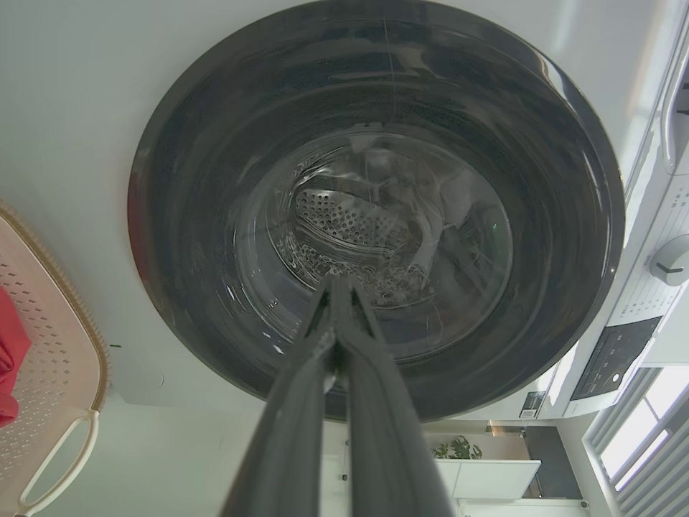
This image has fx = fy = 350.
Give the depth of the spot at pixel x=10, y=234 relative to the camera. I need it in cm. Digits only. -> 32.5
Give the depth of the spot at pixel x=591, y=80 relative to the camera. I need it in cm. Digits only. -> 28.5
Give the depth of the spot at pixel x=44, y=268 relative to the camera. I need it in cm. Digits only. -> 34.7
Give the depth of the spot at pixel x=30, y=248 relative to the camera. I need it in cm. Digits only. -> 33.4
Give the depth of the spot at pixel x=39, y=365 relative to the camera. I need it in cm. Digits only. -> 40.2
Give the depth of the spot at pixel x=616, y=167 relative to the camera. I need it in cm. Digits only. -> 28.3
